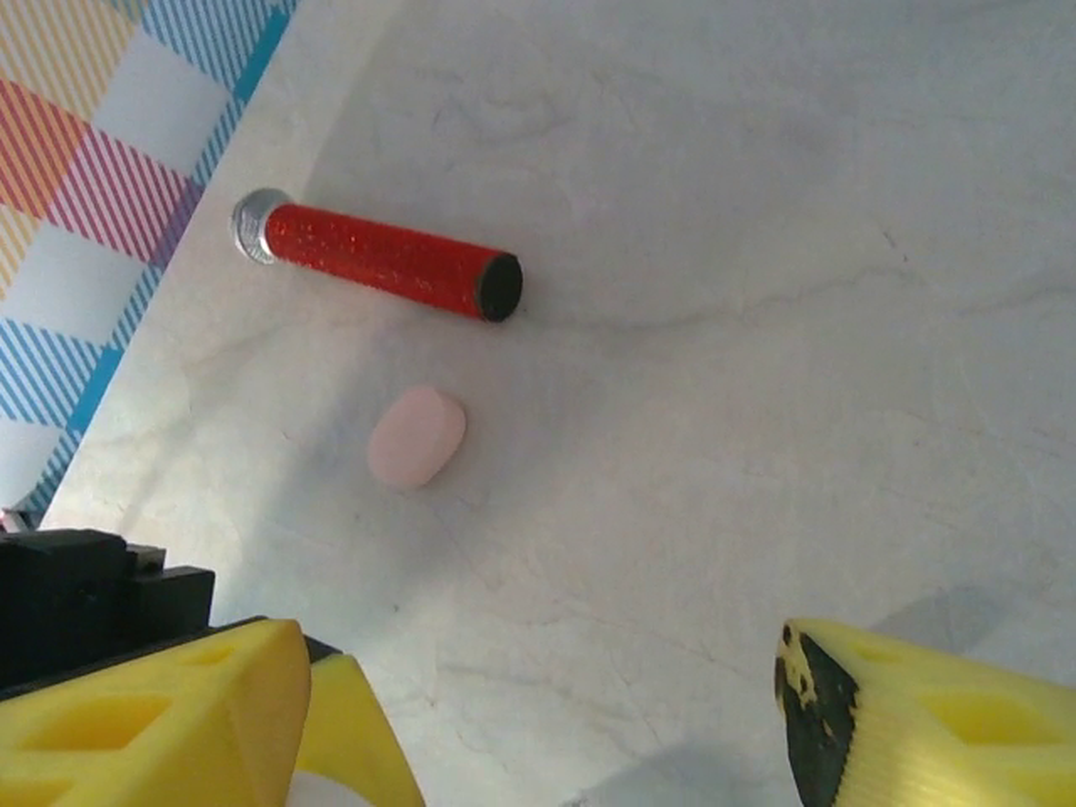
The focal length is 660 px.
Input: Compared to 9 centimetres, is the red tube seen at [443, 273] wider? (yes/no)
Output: No.
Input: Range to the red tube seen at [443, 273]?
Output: Estimated at 0.352 metres.
